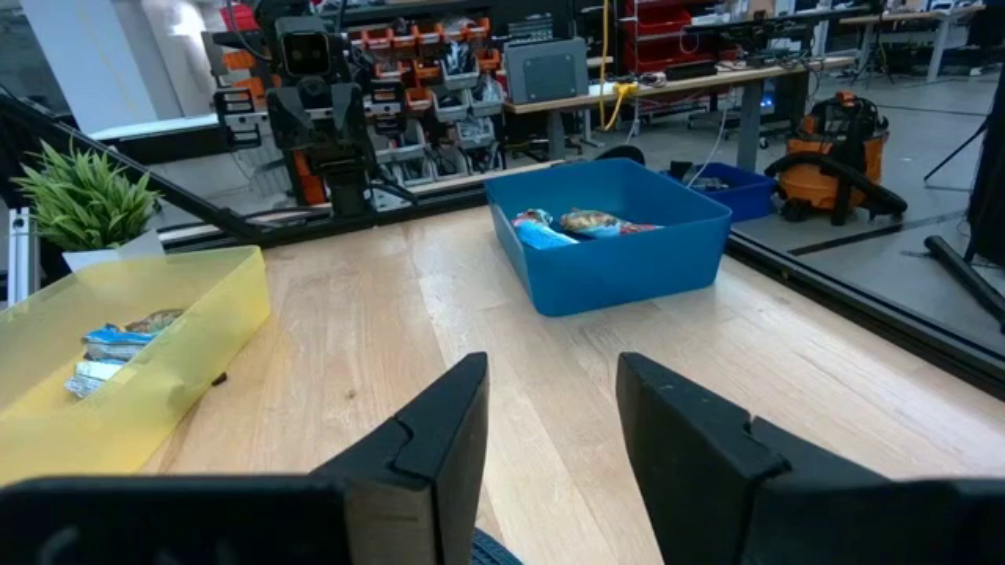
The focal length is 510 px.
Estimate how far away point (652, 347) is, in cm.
39.1
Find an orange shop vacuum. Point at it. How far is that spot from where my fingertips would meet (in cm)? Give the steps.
Where the fingertips would meet: at (552, 371), depth ≈ 10.9 cm
Orange shop vacuum: at (828, 171), depth ≈ 233.8 cm
Forward = object depth − fingertip depth = 233.8 − 10.9 = 222.9 cm
Right of the fingertips ≈ 148.9 cm
Down from the fingertips ≈ -53.9 cm
Distance = √(forward² + right² + down²) = √(222.9² + 148.9² + (-53.9)²) = 273.4 cm
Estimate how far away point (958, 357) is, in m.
0.320
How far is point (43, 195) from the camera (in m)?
0.525
